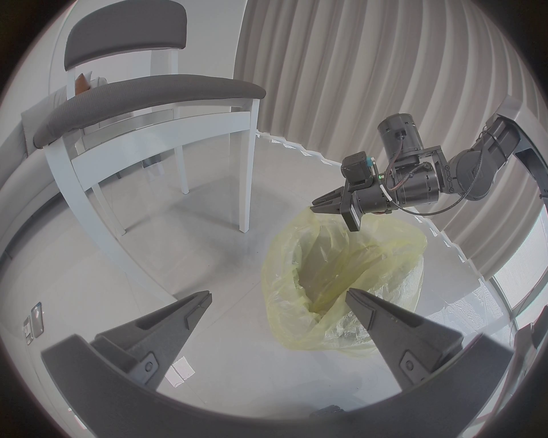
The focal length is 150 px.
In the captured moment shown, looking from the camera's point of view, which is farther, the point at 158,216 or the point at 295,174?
the point at 295,174

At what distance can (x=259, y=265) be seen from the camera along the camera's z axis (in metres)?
0.46

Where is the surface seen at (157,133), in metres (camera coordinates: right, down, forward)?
(-0.145, -0.108, 0.137)

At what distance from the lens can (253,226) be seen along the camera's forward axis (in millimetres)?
571

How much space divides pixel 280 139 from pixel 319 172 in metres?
0.70

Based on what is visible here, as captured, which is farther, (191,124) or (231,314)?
(231,314)

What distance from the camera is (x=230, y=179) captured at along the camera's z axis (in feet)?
2.58

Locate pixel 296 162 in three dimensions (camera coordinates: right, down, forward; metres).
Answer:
(0.177, -0.442, 1.098)

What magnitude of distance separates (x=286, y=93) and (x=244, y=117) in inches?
53.51

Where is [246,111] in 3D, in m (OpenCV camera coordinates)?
(-0.059, -0.236, 0.273)

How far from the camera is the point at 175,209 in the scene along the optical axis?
0.56 metres

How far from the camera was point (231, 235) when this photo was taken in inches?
20.68

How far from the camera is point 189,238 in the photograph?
48.0 centimetres

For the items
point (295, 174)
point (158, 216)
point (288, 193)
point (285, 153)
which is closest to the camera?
point (158, 216)

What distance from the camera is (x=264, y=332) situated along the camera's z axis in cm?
32.5

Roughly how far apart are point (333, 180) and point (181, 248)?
994mm

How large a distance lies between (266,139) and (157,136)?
1.52 m

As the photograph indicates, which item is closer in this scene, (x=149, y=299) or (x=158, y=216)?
(x=149, y=299)

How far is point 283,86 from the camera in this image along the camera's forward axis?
110.5 cm

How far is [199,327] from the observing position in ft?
0.99

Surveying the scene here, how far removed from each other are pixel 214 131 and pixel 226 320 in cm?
42.8

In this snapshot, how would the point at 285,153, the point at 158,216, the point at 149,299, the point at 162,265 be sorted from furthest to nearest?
the point at 285,153, the point at 158,216, the point at 162,265, the point at 149,299

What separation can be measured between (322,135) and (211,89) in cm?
130.5
